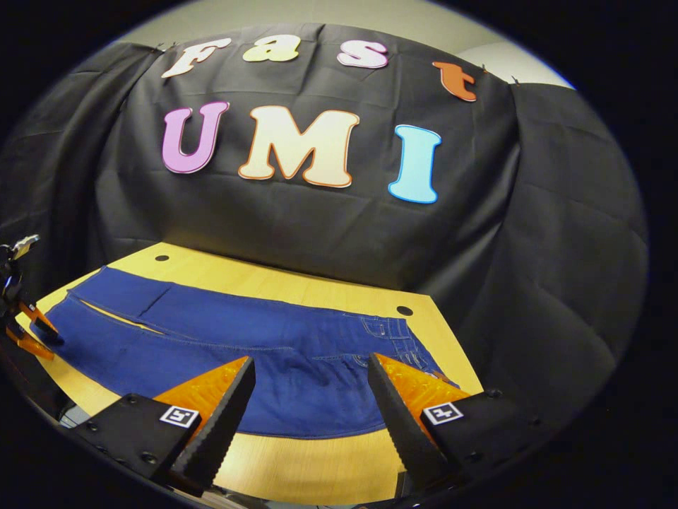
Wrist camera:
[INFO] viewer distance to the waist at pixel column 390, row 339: 0.462 meters
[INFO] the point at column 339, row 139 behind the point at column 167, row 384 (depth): 0.392 meters
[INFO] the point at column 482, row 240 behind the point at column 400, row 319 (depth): 0.190 meters
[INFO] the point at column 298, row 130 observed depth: 0.586 meters
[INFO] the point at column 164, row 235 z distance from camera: 0.672 meters
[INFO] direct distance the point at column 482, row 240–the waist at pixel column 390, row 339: 0.588 meters
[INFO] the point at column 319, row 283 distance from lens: 0.707 meters
